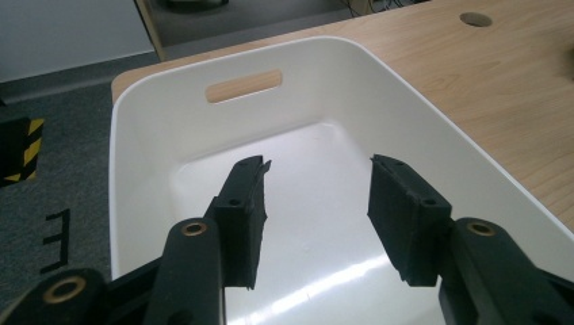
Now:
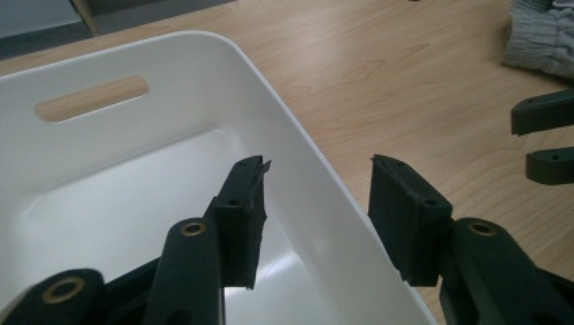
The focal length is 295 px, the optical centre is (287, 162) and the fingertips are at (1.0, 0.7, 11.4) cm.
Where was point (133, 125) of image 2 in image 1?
[262, 112]
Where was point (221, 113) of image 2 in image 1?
[328, 109]
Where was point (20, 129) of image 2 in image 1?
[190, 105]
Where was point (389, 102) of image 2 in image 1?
[469, 108]
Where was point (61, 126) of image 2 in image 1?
[215, 107]
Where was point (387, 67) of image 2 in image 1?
[463, 79]
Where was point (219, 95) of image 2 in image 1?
[331, 92]
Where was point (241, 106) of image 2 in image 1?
[352, 100]
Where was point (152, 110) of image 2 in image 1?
[278, 100]
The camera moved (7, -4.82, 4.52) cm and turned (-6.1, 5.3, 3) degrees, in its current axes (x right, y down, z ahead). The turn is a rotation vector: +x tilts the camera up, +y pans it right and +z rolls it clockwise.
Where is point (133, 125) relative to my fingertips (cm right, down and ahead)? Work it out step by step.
In image 1: (262, 112)
Lens distortion: small
With the camera's turn undone = (262, 112) rotated by (6.1, -5.3, -3) degrees = (230, 80)
Parallax in x = 230 - 133 = 97 px
Pixels from centre = 230 - 287 = -57 px
Depth = (focal length * move right - pixels from centre * move ahead) / parallax = (295 * 7 - (-57) * 4.52) / 97 = (2065 - (-257.64)) / 97 = 2322.64 / 97 = 23.9 cm
Right of the camera = (x - centre x) * depth / focal length = (133 - 287) * 23.9 / 295 = -12.5 cm
Down from the camera = (y - centre y) * depth / focal length = (125 - 162) * 23.9 / 295 = -3.0 cm
From the fingertips = (right, down, depth) - fingertips = (-12.5, -3.0, 23.9) - (1.0, 0.7, 11.4) = (-13.5, -3.7, 12.5) cm
Would the fingertips close on that exact spot? no
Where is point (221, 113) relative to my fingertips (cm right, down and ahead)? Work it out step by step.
In image 1: (328, 109)
Lens distortion: small
With the camera's turn undone = (328, 109) rotated by (6.1, -5.3, -3) degrees = (297, 75)
Parallax in x = 297 - 221 = 76 px
Pixels from centre = 297 - 287 = 10 px
Depth = (focal length * move right - pixels from centre * move ahead) / parallax = (295 * 7 - 10 * 4.52) / 76 = (2065 - 45.2) / 76 = 2019.8 / 76 = 26.6 cm
Right of the camera = (x - centre x) * depth / focal length = (221 - 287) * 26.6 / 295 = -6.0 cm
Down from the camera = (y - centre y) * depth / focal length = (113 - 162) * 26.6 / 295 = -4.4 cm
From the fingertips = (right, down, depth) - fingertips = (-6.0, -4.4, 26.6) - (1.0, 0.7, 11.4) = (-7.0, -5.1, 15.2) cm
Would the fingertips close on that exact spot? no
